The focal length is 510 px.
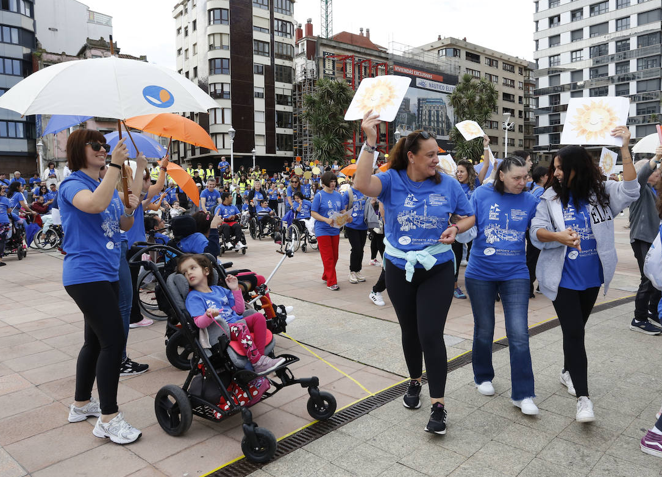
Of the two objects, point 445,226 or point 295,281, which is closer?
point 445,226

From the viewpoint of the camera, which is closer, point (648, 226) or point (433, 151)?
point (433, 151)

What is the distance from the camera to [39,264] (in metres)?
11.8

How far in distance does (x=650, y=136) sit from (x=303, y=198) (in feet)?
32.5

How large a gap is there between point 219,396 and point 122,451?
0.67m

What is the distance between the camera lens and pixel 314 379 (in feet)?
11.6

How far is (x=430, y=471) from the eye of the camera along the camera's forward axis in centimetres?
297

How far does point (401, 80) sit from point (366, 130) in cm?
53

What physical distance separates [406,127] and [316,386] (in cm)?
5999

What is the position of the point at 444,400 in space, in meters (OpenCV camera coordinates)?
(0.81, 1.17, 3.69)

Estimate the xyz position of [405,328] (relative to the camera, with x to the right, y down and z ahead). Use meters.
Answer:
(0.52, 0.63, 3.61)

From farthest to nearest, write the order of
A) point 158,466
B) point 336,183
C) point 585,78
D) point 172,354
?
1. point 585,78
2. point 336,183
3. point 172,354
4. point 158,466

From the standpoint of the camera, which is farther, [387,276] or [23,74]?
[23,74]

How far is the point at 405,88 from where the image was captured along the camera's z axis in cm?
312

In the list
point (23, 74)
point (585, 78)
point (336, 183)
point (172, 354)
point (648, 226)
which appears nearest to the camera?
point (172, 354)

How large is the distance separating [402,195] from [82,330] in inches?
180

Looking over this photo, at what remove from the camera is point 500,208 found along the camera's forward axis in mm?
3723

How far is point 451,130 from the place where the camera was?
60.0m

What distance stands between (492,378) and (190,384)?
2316 mm

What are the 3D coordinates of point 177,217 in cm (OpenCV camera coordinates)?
(-170, -24, 571)

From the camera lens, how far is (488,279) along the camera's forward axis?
3.73 meters

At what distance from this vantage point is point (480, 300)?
3.78 meters

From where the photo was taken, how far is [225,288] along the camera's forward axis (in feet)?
13.7
